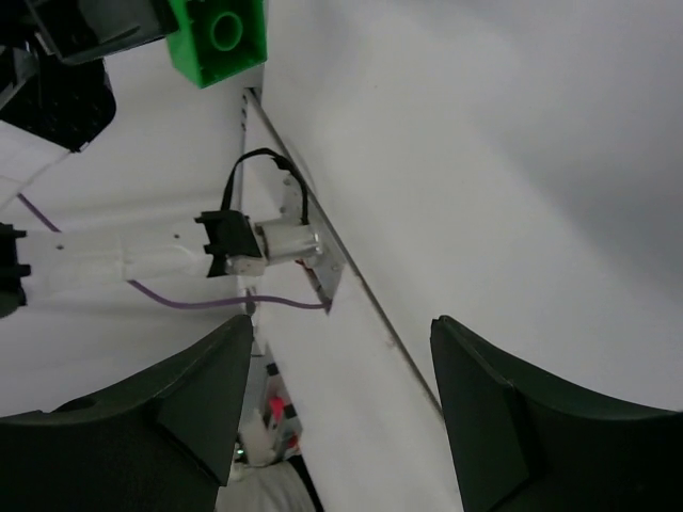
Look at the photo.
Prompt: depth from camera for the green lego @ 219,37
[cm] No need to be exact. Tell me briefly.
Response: 15 cm.

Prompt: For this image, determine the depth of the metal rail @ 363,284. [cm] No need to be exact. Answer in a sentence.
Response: The depth is 53 cm.

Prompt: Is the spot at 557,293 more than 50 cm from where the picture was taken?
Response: nope

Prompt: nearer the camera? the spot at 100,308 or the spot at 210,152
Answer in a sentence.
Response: I'd say the spot at 210,152.

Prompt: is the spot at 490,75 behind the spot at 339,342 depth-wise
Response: nope

